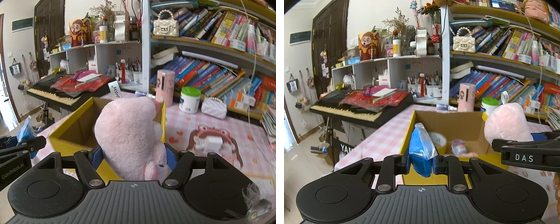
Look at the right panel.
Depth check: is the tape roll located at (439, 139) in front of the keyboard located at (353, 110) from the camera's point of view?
yep

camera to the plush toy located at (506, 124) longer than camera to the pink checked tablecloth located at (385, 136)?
nope

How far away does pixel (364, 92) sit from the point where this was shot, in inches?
32.4

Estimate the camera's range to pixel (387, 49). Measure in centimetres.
82.2

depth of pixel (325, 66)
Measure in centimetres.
143.9

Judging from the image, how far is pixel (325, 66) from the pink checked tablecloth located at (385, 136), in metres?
1.864

